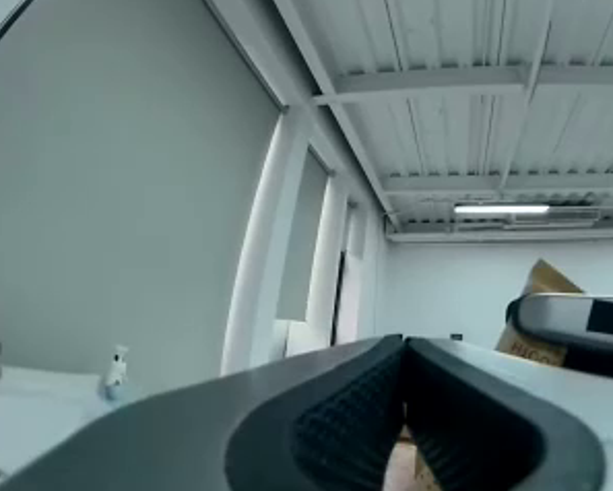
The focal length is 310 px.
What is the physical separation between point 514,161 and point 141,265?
340.9cm

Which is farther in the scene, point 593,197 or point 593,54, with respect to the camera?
point 593,197

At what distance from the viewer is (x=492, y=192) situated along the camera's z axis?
3.113 m

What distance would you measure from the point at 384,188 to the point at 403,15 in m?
2.295

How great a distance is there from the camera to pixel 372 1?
1.491 metres

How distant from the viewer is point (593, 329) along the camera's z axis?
12.1cm

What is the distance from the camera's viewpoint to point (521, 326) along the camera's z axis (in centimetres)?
14.2

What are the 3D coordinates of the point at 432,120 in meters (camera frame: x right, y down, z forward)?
(1.099, -1.119, 2.476)

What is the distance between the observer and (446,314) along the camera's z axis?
4390mm

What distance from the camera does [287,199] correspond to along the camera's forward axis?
210.7 cm

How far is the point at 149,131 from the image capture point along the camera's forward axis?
1.315 meters

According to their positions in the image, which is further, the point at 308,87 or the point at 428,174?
the point at 428,174

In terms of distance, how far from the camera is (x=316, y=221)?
9.782 ft

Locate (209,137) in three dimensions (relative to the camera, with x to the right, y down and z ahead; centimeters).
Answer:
(-53.9, -55.9, 164.7)

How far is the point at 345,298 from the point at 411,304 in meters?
1.546

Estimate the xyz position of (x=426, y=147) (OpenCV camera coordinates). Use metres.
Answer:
(1.204, -1.001, 2.915)

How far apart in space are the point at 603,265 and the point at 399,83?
4437mm

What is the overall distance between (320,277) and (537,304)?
110.49 inches

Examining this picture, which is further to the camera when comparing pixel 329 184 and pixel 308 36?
pixel 329 184

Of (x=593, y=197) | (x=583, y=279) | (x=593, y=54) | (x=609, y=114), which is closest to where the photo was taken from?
(x=593, y=54)

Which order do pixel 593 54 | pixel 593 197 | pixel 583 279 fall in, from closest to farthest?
pixel 593 54 < pixel 593 197 < pixel 583 279

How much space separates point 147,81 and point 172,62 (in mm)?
178

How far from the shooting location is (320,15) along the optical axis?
66.56 inches
